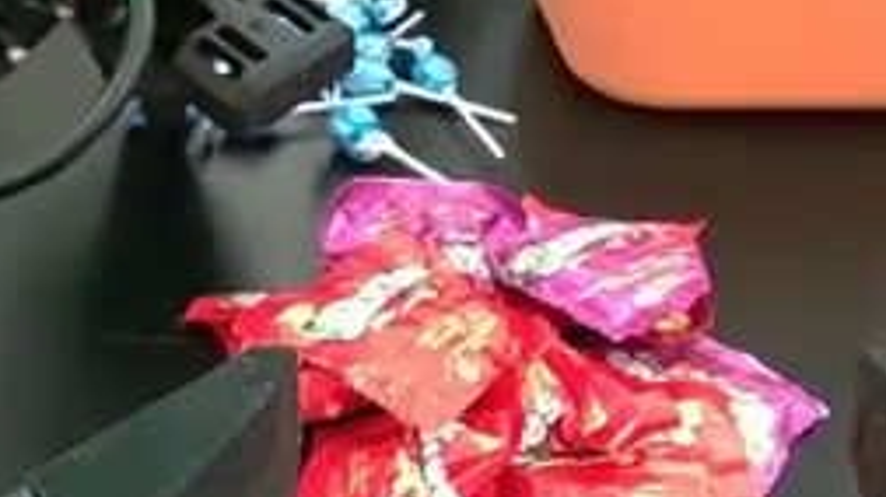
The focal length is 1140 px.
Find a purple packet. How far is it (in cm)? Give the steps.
Location: (611, 271)
Edges: (492, 258), (710, 292)
Apparent size = √((710 − 492)² + (292 − 258)²) = 221 px
Physical size ≈ 7.2 cm
Depth = focal length × physical size / apparent size = 1140 × 7.2 / 221 = 37.1 cm
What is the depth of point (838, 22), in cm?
50.1
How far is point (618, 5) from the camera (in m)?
0.496
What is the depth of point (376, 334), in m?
0.323
